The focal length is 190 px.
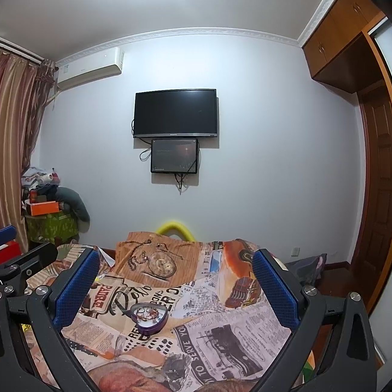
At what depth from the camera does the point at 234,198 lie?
1600mm

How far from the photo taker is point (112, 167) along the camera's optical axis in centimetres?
163.0

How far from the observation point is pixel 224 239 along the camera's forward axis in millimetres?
1648

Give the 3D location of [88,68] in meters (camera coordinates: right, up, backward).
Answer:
(-1.077, 1.371, -1.380)

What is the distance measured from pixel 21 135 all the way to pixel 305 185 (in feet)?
9.680

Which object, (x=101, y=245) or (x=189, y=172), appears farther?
(x=101, y=245)

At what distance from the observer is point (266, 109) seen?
1.493 metres

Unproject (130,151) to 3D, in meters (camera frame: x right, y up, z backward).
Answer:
(-0.592, 0.411, -1.606)

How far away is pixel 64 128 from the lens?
161.3cm

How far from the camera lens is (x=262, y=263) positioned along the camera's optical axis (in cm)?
11.1

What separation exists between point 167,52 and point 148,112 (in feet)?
2.436

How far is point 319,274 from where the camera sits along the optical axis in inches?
51.58

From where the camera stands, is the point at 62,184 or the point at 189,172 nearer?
the point at 189,172

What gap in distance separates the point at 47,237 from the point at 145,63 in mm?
1955

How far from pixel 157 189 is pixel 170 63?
1.268m

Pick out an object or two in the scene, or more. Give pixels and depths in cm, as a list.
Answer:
- cloth (228, 328): 37.2 cm

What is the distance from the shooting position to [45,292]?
2.30 inches
